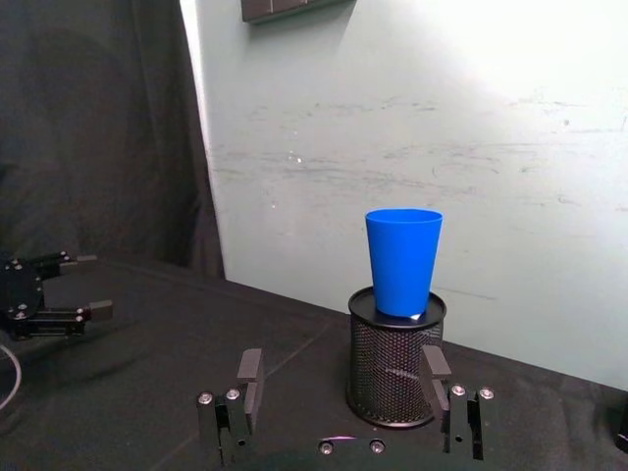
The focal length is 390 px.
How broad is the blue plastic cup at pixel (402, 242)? about 5.0 cm
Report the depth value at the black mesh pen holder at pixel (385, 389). about 32.3 cm
